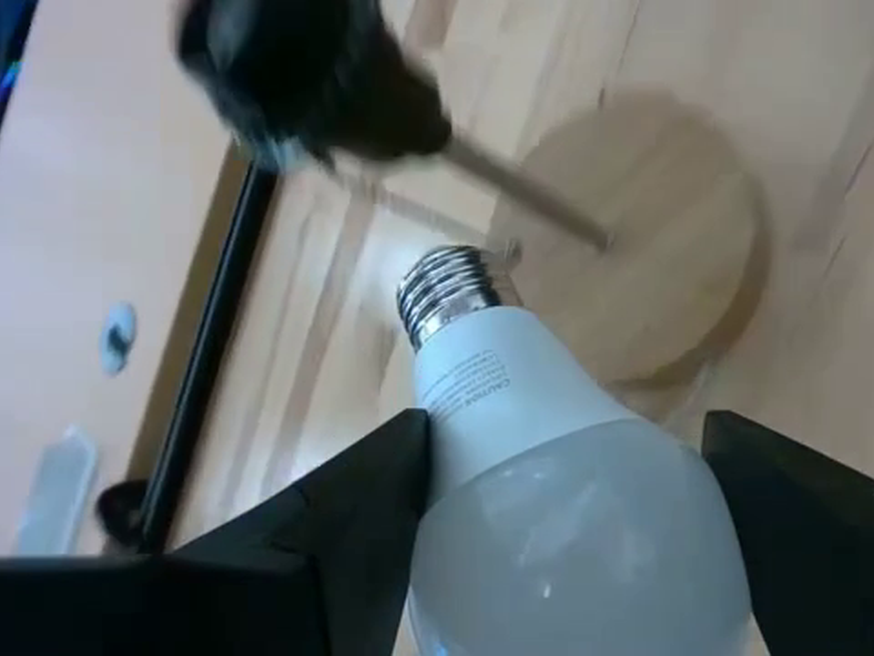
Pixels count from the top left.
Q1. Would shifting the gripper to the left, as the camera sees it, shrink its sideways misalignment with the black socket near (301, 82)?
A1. yes

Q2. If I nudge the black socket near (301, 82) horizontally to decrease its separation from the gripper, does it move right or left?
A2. right

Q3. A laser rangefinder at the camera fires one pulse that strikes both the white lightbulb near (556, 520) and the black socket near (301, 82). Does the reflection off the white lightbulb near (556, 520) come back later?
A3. no

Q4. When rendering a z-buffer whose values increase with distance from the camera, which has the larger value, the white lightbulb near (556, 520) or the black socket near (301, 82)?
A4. the black socket

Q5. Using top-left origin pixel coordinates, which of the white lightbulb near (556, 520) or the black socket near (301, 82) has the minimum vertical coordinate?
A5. the black socket

